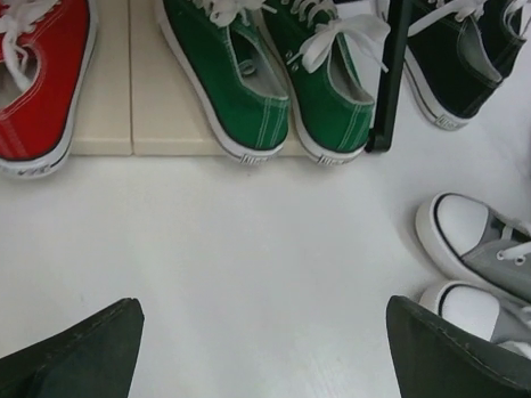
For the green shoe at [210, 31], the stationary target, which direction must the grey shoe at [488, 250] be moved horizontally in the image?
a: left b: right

a

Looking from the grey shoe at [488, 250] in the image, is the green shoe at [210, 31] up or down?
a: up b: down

a

